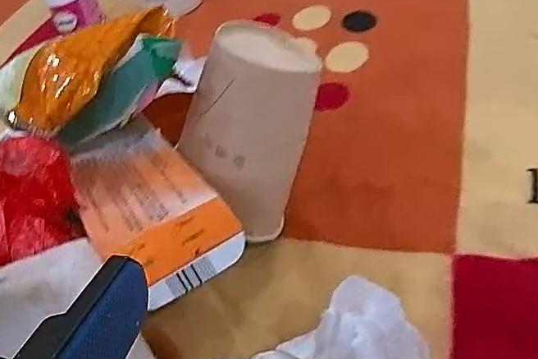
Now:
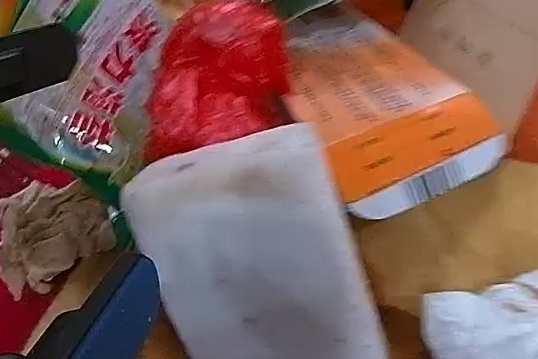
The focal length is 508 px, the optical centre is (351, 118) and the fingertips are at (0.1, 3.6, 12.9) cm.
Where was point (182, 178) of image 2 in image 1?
out of view
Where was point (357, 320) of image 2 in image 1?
out of view
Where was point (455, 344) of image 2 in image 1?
out of view
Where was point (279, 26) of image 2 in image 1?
[62, 157]
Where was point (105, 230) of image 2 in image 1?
out of view
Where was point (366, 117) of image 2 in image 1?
[135, 226]
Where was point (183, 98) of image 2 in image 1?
out of view
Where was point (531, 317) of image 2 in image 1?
out of view
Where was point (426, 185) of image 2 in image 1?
[183, 280]
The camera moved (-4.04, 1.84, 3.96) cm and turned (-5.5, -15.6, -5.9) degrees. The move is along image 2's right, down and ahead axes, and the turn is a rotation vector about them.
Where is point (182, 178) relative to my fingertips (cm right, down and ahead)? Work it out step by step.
Match in image 1: out of view, so can't triangulate
Estimated depth ≈ 13.2 cm
Right of the camera ≈ -4.6 cm
Down from the camera ≈ 1.6 cm
From the fingertips = (right, down, depth) - fingertips = (-4.6, 1.6, 13.2) - (0.1, 3.6, 12.9) = (-4.7, -2.0, 0.3) cm
Between the fingers? no
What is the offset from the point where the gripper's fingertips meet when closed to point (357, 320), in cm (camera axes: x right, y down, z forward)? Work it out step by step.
Match in image 1: out of view, so can't triangulate
Estimated depth ≈ 14.4 cm
Right of the camera ≈ 0.2 cm
Down from the camera ≈ 6.1 cm
From the fingertips = (right, down, depth) - fingertips = (0.2, 6.1, 14.4) - (0.1, 3.6, 12.9) = (0.1, 2.5, 1.5) cm
Between the fingers? no
